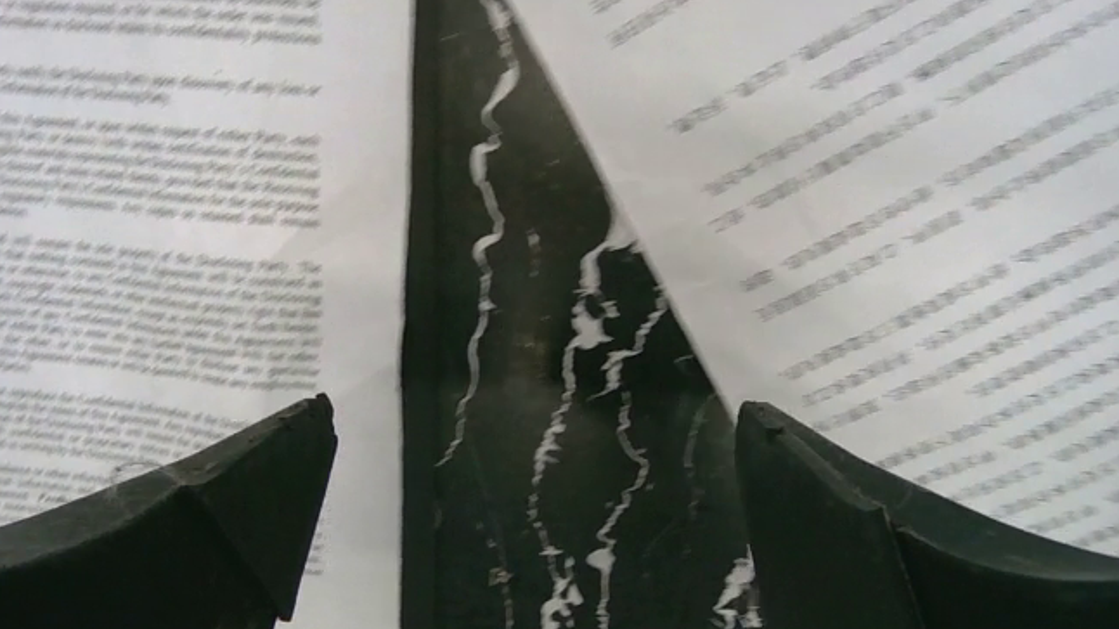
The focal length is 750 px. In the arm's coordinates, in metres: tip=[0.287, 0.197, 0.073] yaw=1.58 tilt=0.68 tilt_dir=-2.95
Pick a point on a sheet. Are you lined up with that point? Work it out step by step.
Sheet: at (936, 115)
Spot straight below the gripper: (567, 350)
Gap right in the image ≈ 0.091 m
Gap up in the image ≈ 0.061 m
Image right, in the arm's axes = (cos(yaw), sin(yaw)) = (cos(1.58), sin(1.58)) = (-0.009, 1.000)
Image up, in the arm's axes = (-sin(yaw), cos(yaw)) = (-1.000, -0.009)
Move = gap right × image right + gap up × image up = 0.091 × (-0.009, 1.000) + 0.061 × (-1.000, -0.009) = (-0.062, 0.090) m
New position = tip + move = (0.287, 0.197) + (-0.062, 0.090) = (0.225, 0.287) m
Distance to move = √((-0.062)² + 0.090²) = 0.109 m
Lined up (within 0.02 m)? 0.109 ≥ 0.02, so no
